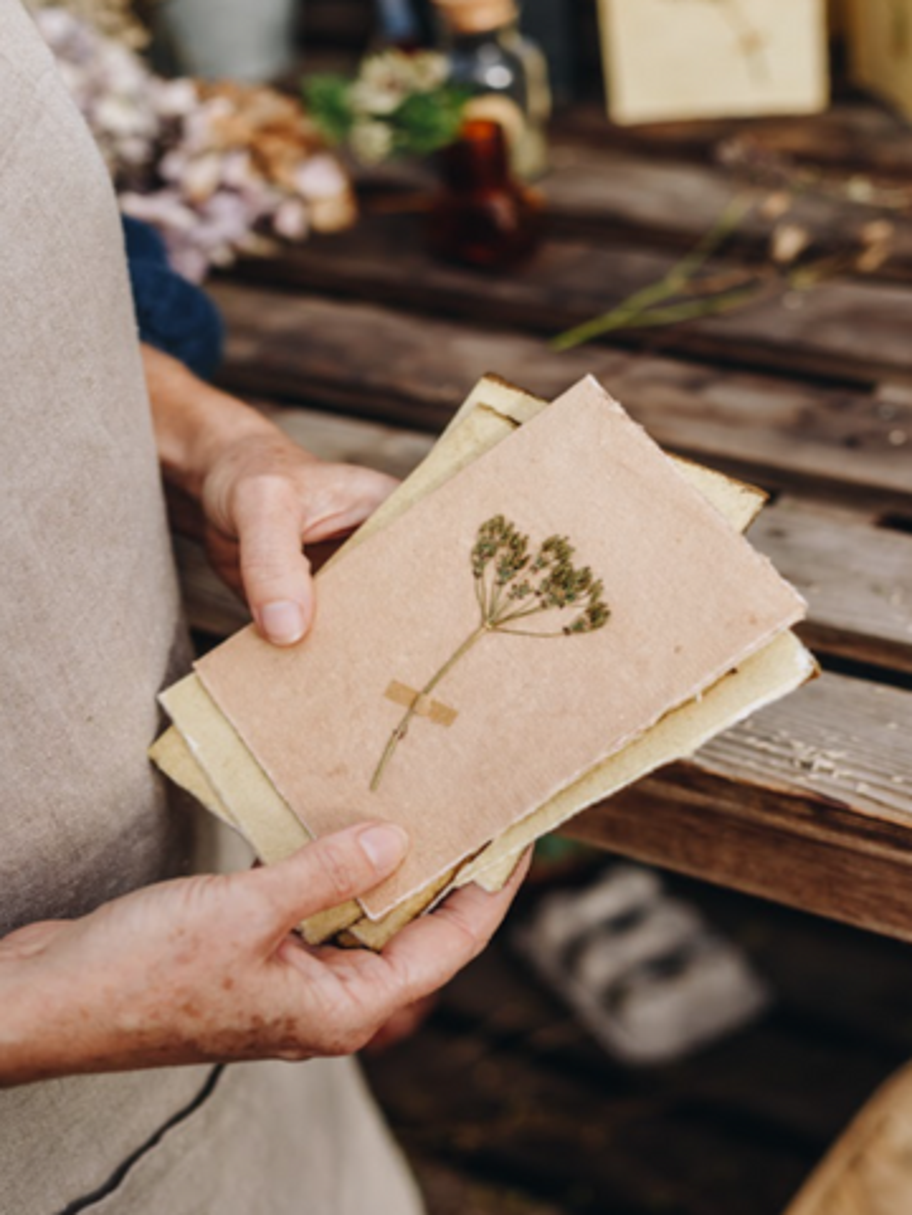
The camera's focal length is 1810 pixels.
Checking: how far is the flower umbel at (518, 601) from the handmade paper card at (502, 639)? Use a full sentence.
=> The flower umbel at (518, 601) and the handmade paper card at (502, 639) sit about 1.4 cm from each other.
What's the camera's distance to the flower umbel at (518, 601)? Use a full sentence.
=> Along the camera's viewing axis, the flower umbel at (518, 601) is 62.0 cm out.
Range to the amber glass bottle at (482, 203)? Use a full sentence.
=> The range from the camera to the amber glass bottle at (482, 203) is 95.1 cm.
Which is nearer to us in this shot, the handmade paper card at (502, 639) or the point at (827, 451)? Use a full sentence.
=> Of the handmade paper card at (502, 639) and the point at (827, 451), the one in front from the camera's view is the handmade paper card at (502, 639).
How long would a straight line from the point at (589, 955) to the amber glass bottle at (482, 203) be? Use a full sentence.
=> The straight-line distance between the point at (589, 955) and the amber glass bottle at (482, 203) is 49.1 cm.
